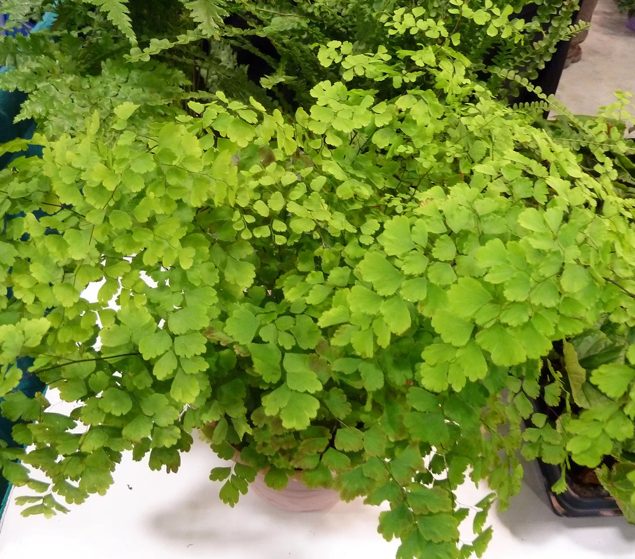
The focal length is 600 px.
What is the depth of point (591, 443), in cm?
38.5
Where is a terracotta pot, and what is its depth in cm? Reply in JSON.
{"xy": [293, 494], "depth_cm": 51.6}
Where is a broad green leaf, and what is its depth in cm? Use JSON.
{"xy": [574, 374], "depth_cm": 46.1}
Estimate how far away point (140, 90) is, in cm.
63.8
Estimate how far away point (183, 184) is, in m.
0.43
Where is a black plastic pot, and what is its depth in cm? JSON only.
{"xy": [575, 499], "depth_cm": 52.6}
